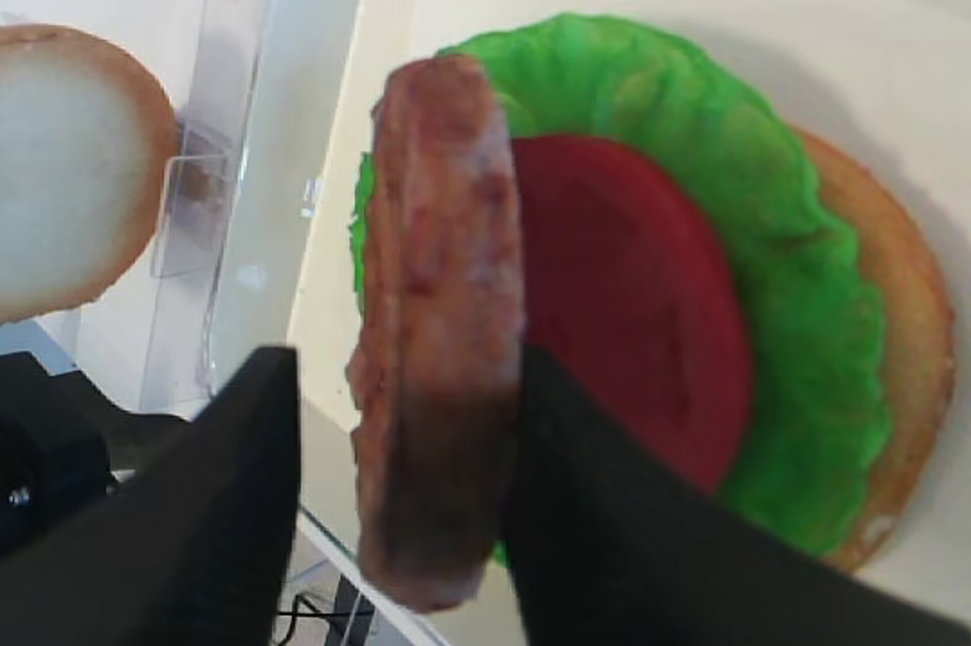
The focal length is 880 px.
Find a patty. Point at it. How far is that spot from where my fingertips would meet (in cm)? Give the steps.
Where the fingertips would meet: at (396, 404), depth: about 12.2 cm
Patty: at (438, 344), depth: about 11.1 cm
Ahead = object depth - fingertip depth = 11.1 - 12.2 = -1.1 cm
Right of the fingertips: about 0.5 cm
Down from the fingertips: about -1.0 cm
Distance = sqrt(ahead^2 + right^2 + down^2) = sqrt((-1.1)^2 + 0.5^2 + (-1.0)^2) = 1.6 cm
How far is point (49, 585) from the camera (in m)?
0.064
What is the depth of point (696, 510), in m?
0.078
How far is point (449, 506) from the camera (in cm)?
11.5
